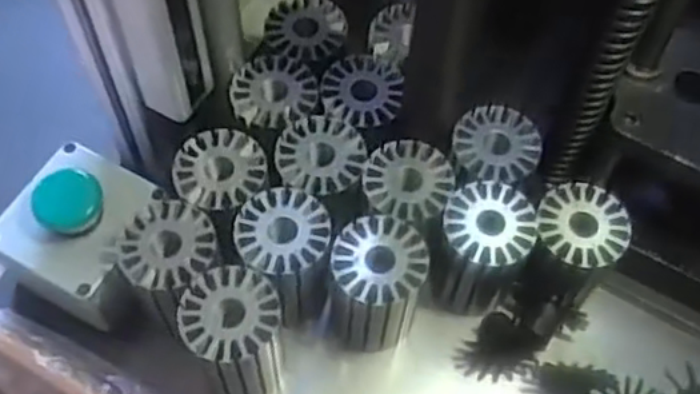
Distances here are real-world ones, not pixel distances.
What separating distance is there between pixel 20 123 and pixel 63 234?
4.088ft

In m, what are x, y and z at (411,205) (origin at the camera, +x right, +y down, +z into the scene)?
(0.035, 0.005, 0.474)

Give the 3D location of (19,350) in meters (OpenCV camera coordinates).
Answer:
(-0.191, 0.089, 0.491)

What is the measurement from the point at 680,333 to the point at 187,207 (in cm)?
32.2

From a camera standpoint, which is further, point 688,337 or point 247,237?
point 688,337

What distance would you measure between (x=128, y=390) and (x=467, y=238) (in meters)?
0.213

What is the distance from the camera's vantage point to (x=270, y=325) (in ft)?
1.439

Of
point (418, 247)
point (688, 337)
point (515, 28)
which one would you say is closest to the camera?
point (418, 247)

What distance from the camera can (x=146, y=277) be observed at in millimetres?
449

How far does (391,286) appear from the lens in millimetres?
449

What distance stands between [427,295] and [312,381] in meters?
0.088

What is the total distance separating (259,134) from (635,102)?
22.0cm

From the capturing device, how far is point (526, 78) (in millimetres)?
619

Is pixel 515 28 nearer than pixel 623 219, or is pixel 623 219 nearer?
pixel 623 219

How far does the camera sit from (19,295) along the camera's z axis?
533 mm

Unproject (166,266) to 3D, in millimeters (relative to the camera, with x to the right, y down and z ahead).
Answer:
(-99, 37, 453)

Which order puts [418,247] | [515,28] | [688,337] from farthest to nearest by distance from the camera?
[515,28]
[688,337]
[418,247]

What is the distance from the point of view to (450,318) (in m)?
0.516

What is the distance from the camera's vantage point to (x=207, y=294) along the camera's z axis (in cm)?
44.4

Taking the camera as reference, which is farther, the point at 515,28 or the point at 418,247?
the point at 515,28

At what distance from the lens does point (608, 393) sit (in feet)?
1.604

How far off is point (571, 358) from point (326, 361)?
0.494ft

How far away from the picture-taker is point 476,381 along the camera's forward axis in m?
0.506
